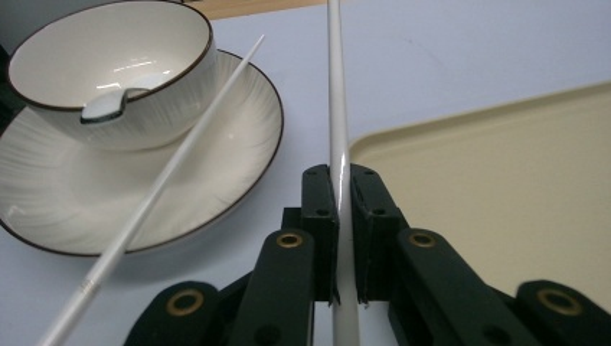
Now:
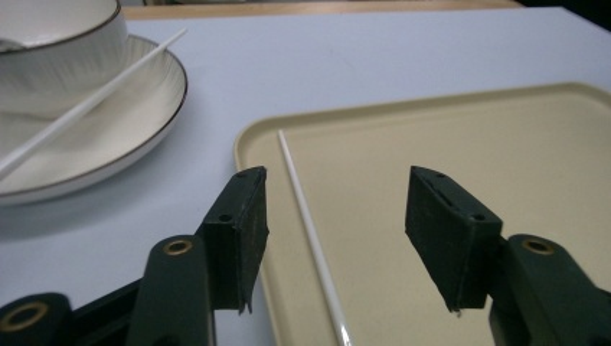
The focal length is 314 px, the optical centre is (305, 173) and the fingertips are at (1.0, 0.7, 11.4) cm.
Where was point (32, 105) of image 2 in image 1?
[142, 143]
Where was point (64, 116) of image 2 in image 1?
[176, 153]
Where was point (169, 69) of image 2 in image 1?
[254, 83]
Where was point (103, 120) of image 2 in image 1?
[198, 144]
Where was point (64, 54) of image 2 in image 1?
[172, 92]
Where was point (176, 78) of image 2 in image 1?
[265, 93]
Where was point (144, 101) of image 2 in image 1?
[234, 120]
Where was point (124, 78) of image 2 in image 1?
[220, 102]
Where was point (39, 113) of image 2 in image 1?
[148, 147]
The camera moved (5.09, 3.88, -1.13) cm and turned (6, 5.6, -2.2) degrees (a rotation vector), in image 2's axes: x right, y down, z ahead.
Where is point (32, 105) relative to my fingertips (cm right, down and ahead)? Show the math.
Match in image 1: (142, 143)
Lens distortion: small
With the camera's turn undone = (142, 143) rotated by (-6, -5.6, 2.2) degrees = (103, 168)
Parallax in x = 103 - 32 = 71 px
Pixels from centre = 103 - 305 = -202 px
Depth = (focal length × move right - pixels from centre × move ahead) / parallax = (314 × 5.09 - (-202) × (-1.13)) / 71 = (1598.26 - 228.26) / 71 = 1370 / 71 = 19.3 cm
Right of the camera ≈ -17.0 cm
Down from the camera ≈ -4.2 cm
Offset = (right, down, depth) - fingertips = (-17.0, -4.2, 19.3) - (1.0, 0.7, 11.4) = (-18.0, -4.9, 7.9) cm
Between the fingers? no
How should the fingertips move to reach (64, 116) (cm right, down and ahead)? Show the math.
Match in image 1: (176, 153)
Lens distortion: small
With the camera's turn undone = (176, 153) rotated by (-6, -5.6, 2.2) degrees = (139, 180)
Parallax in x = 139 - 64 = 75 px
Pixels from centre = 139 - 305 = -166 px
Depth = (focal length × move right - pixels from centre × move ahead) / parallax = (314 × 5.09 - (-166) × (-1.13)) / 75 = (1598.26 - 187.58) / 75 = 1410.68 / 75 = 18.8 cm
Right of the camera ≈ -14.7 cm
Down from the camera ≈ -3.5 cm
Offset = (right, down, depth) - fingertips = (-14.7, -3.5, 18.8) - (1.0, 0.7, 11.4) = (-15.7, -4.2, 7.4) cm
Between the fingers? no
